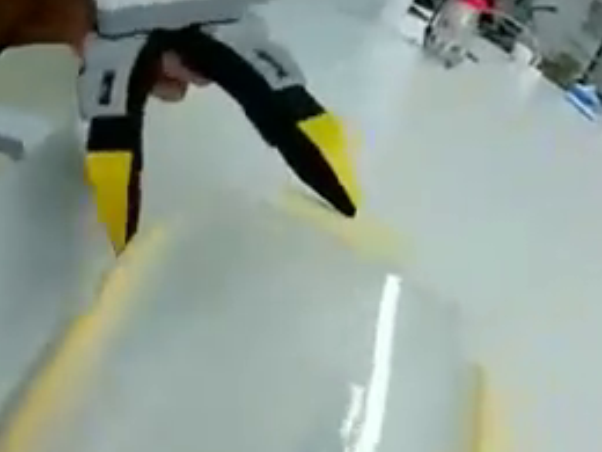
depth to the surface at (47, 237) = 0.254 m
the surface at (496, 288) depth value = 0.381 m
camera depth of the surface at (193, 93) = 0.442 m
the surface at (322, 327) depth value = 0.276 m
deeper of the surface at (489, 427) and the surface at (459, 260) = the surface at (459, 260)
viewer distance to the surface at (121, 103) = 0.211 m
